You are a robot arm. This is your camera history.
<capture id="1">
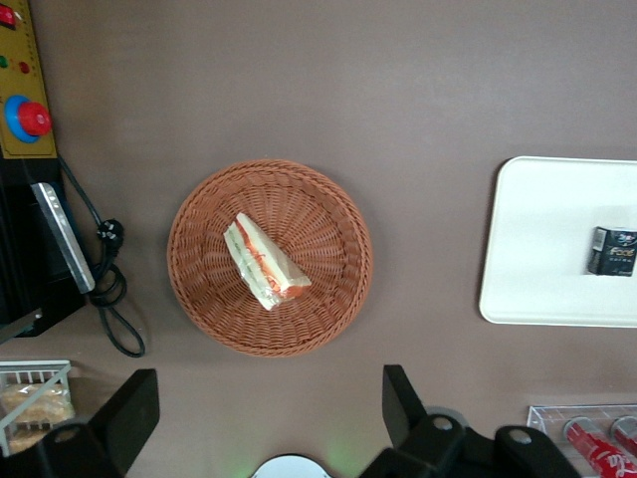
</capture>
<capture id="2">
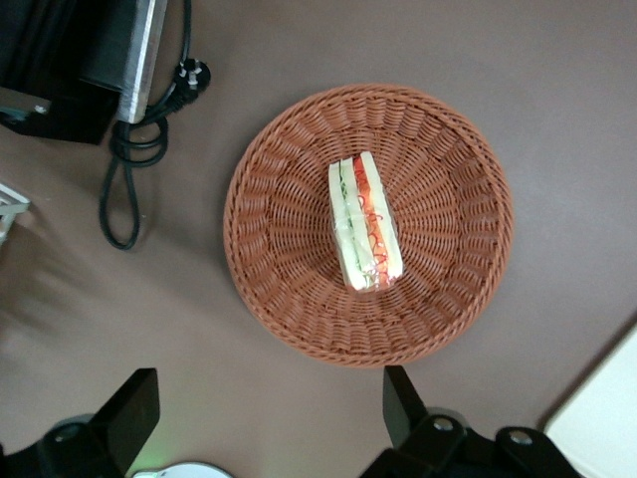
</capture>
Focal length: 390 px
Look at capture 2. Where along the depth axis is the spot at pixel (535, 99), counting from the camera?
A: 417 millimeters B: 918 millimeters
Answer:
A: 417 millimeters
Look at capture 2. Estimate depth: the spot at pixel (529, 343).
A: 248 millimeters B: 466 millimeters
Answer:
B: 466 millimeters
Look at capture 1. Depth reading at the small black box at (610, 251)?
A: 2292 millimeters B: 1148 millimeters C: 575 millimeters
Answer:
C: 575 millimeters
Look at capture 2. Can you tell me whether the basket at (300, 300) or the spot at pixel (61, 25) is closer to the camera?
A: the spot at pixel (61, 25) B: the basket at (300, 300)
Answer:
A: the spot at pixel (61, 25)
